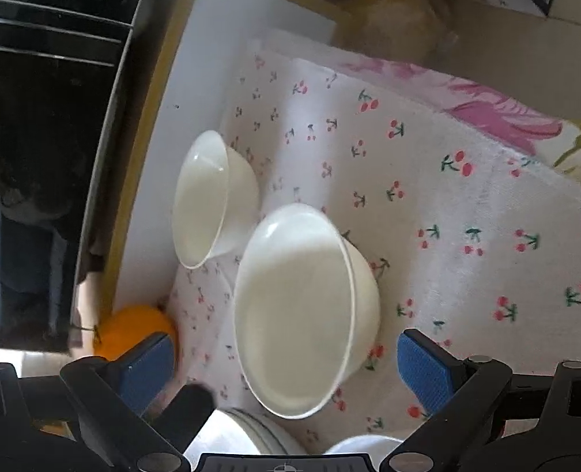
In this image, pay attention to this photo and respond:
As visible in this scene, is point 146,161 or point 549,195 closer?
point 549,195

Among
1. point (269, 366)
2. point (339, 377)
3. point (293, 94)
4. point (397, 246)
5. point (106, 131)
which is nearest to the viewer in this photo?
point (339, 377)

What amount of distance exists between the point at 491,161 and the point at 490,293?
56mm

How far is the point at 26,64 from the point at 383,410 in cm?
36.6

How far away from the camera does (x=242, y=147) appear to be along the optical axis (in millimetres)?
381

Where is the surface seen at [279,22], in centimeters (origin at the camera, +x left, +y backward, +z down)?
(1.1, -41.2, -22.3)

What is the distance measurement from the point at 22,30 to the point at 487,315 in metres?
0.375

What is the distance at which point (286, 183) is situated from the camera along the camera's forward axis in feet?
1.037

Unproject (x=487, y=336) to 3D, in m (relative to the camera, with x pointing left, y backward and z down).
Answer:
(-0.084, -0.166, 0.043)

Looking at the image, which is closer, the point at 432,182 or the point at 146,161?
the point at 432,182

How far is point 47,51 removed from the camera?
292 mm

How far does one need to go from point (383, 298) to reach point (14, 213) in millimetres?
337

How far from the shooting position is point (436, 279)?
19.3 centimetres

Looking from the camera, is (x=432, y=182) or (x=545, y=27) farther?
(x=545, y=27)

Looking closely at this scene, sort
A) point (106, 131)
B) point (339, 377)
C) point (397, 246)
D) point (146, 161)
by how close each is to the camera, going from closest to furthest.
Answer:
point (339, 377) → point (397, 246) → point (106, 131) → point (146, 161)

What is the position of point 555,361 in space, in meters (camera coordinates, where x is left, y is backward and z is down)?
(-0.102, -0.137, 0.048)

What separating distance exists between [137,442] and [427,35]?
597mm

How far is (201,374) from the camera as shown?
39.8 centimetres

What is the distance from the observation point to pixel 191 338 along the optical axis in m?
0.427

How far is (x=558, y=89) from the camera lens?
41.9cm

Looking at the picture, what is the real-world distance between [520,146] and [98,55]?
319mm

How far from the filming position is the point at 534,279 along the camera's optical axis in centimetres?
15.0

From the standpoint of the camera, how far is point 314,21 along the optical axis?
42.9 centimetres
